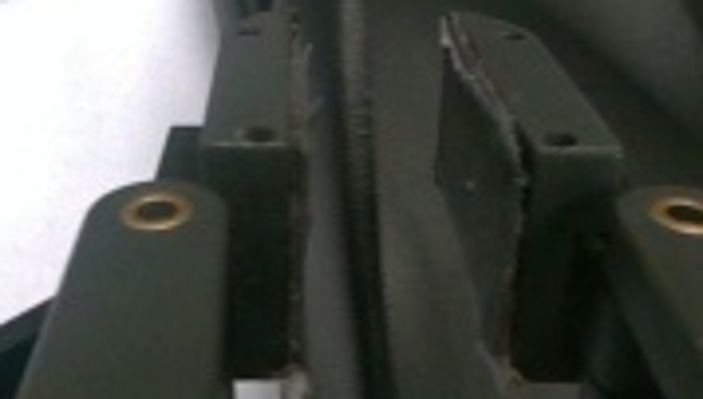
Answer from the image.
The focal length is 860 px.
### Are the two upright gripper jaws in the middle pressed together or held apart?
The two jaws are held apart with a gap between them.

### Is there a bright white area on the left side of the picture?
Yes, there is.

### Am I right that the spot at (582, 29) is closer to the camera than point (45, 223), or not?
No

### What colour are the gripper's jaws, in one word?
Black

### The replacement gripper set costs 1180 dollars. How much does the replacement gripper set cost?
The replacement gripper set costs 1180 dollars.

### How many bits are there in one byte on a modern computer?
There are eight bits in one byte.

